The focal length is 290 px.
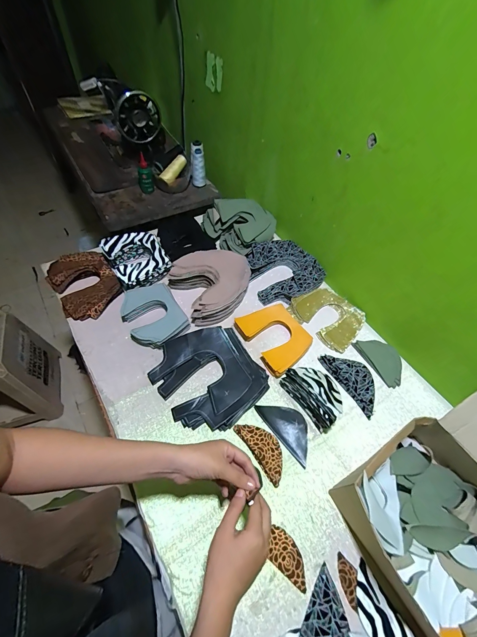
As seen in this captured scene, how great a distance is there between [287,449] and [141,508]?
0.854 ft

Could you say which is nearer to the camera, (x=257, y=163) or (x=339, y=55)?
(x=339, y=55)

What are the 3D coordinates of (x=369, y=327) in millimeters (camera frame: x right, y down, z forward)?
(307, 22, 674)

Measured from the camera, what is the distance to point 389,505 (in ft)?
1.465

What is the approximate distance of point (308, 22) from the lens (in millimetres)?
531

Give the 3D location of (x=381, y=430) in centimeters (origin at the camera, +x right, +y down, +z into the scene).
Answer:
(27.5, 21.4, 55.5)

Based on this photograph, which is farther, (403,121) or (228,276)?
(228,276)

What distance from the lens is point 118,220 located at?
0.877 m

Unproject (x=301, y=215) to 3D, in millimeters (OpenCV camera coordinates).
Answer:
(162, -264, 743)

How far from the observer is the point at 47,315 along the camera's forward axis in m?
1.529

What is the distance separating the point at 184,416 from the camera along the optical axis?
21.20 inches

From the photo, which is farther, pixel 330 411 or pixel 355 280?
pixel 355 280

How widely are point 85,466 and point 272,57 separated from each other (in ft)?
2.710

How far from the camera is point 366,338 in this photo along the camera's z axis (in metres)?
0.663

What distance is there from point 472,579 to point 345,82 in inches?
31.75

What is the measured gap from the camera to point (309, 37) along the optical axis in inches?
21.45

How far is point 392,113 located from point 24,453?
2.316ft

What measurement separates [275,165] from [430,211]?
41.7 cm

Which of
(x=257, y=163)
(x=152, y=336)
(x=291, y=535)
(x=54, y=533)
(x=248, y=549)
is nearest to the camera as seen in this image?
(x=54, y=533)

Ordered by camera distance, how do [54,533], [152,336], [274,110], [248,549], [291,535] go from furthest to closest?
[274,110], [152,336], [291,535], [248,549], [54,533]

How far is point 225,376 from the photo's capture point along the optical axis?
57.4 centimetres

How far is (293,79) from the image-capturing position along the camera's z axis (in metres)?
0.605

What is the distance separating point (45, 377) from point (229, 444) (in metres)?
1.037
